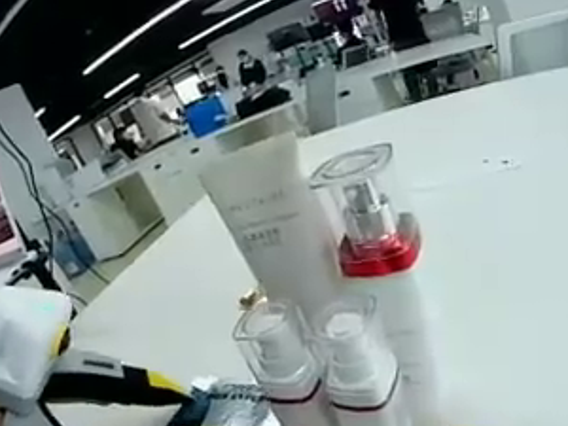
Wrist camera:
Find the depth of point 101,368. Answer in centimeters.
That's 26.6 centimeters.

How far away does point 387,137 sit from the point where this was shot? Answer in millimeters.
Roughly 847 millimeters.

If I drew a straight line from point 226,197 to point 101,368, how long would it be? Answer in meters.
Roughly 0.176 meters.

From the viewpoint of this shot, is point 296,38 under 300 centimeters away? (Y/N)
N

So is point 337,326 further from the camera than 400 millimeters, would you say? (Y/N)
N

